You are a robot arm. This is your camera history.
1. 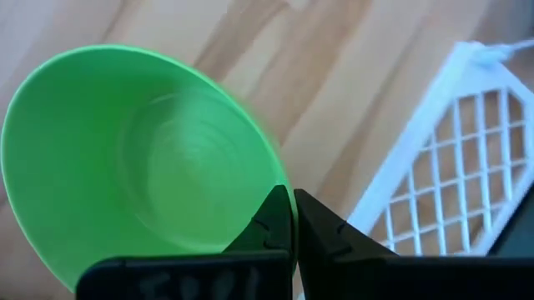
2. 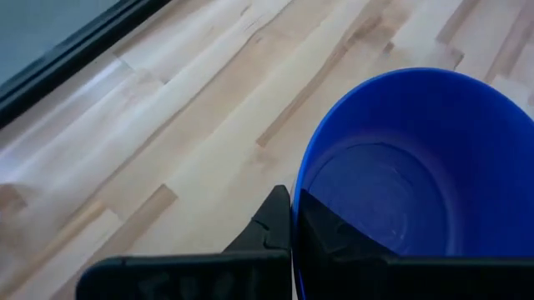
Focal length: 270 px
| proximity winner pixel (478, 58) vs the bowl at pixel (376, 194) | bowl at pixel (376, 194) |
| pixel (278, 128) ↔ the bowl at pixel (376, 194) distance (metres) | 0.175 |
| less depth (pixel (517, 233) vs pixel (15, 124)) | pixel (517, 233) |
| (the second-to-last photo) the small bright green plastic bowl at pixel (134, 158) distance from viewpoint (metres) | 0.139 |
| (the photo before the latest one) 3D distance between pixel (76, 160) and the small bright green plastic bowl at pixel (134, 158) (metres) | 0.025 |
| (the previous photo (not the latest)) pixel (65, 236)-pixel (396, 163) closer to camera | pixel (65, 236) |
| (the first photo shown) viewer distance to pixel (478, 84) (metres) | 0.217 |
